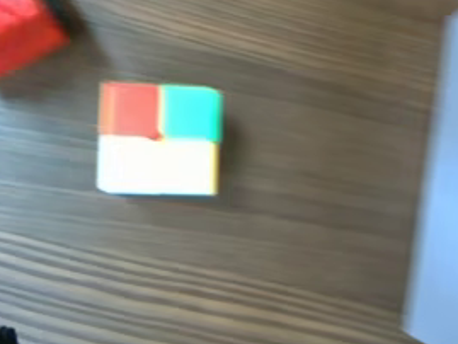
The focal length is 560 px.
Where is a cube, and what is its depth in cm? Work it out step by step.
Position in the image: (160, 130)
Edges: (100, 137), (219, 141)
Size in pixels = √((219 - 100)² + (141 - 137)²) = 119 px
Real size ≈ 5.2 cm
Distance = focal length · real size / size in pixels = 560 · 5.2 / 119 = 24.5 cm
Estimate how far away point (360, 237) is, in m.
0.314
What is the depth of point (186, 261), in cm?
29.5
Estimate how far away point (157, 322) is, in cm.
29.0
